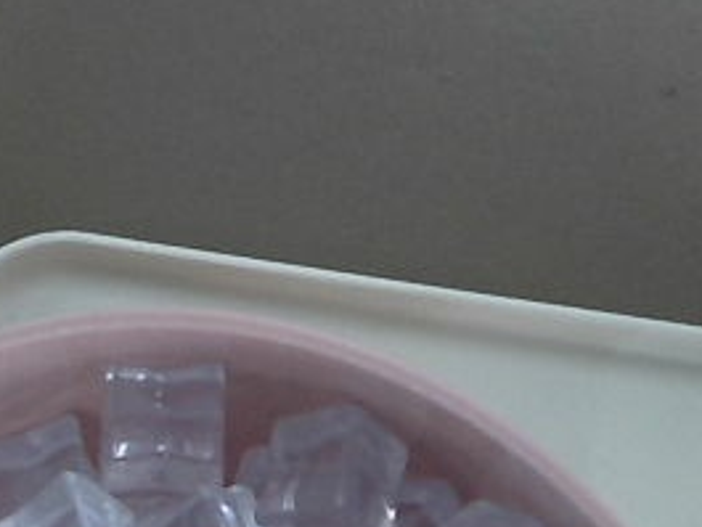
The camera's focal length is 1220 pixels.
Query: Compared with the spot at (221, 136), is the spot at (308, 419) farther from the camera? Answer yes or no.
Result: no
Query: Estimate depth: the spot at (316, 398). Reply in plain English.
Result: The estimated depth of the spot at (316, 398) from the camera is 25.0 cm.
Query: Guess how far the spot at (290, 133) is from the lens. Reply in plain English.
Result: In this image, the depth of the spot at (290, 133) is roughly 31.4 cm.
